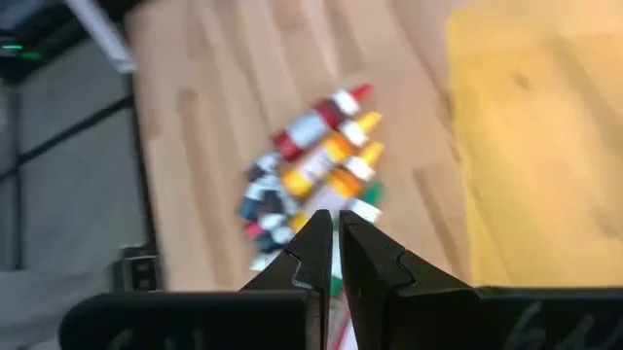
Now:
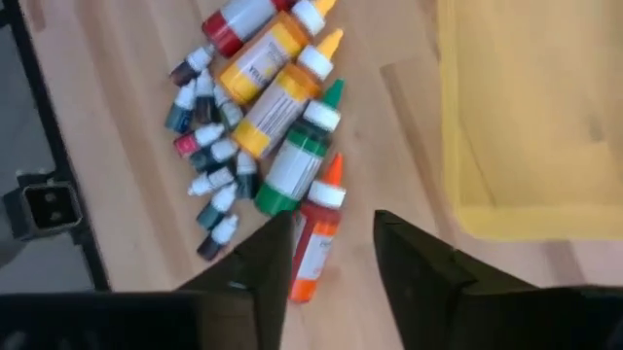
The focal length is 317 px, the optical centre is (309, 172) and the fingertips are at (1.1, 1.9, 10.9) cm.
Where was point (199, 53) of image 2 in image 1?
[266, 158]
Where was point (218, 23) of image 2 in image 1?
[283, 137]
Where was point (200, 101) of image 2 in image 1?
[265, 194]
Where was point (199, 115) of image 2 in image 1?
[264, 205]
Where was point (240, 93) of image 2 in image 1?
[298, 190]
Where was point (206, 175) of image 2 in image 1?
[265, 254]
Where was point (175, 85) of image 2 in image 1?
[246, 181]
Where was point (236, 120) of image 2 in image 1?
[293, 210]
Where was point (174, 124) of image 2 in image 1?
[244, 212]
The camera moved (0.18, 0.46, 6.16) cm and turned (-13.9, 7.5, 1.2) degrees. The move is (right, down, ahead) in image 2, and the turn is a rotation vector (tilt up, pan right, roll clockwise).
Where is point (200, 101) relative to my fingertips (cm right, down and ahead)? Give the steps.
In image 1: (265, 194)
Lens distortion: small, but the shift is too small to rely on once the turn is undone
Estimated depth: about 27.4 cm
Right of the camera = (x - centre x) * depth / focal length = (200 - 309) * 27.4 / 317 = -9.4 cm
Down from the camera = (y - centre y) * depth / focal length = (101 - 172) * 27.4 / 317 = -6.1 cm
Offset = (right, down, depth) - fingertips = (-9.4, -6.1, 27.4) - (1.1, 1.9, 10.9) = (-10.5, -8.0, 16.5) cm
If I closed now, would that point be between the fingertips? no
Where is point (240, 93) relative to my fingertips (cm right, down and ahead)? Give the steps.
In image 1: (298, 190)
Lens distortion: small
Without the rotation = (298, 190) rotated by (13.9, -7.5, -1.2) degrees = (255, 113)
Shift in y = 113 - 93 = 20 px
Pixels from centre = 113 - 172 = -59 px
Depth = (focal length * move down - pixels from centre * move ahead) / shift = (317 * 0.46 - (-59) * 6.16) / 20 = (145.82 - (-363.44)) / 20 = 509.26 / 20 = 25.5 cm
Right of the camera = (x - centre x) * depth / focal length = (240 - 309) * 25.5 / 317 = -5.6 cm
Down from the camera = (y - centre y) * depth / focal length = (93 - 172) * 25.5 / 317 = -6.4 cm
Offset = (right, down, depth) - fingertips = (-5.6, -6.4, 25.5) - (1.1, 1.9, 10.9) = (-6.7, -8.3, 14.6) cm
If I closed now, would that point be between the fingertips? no
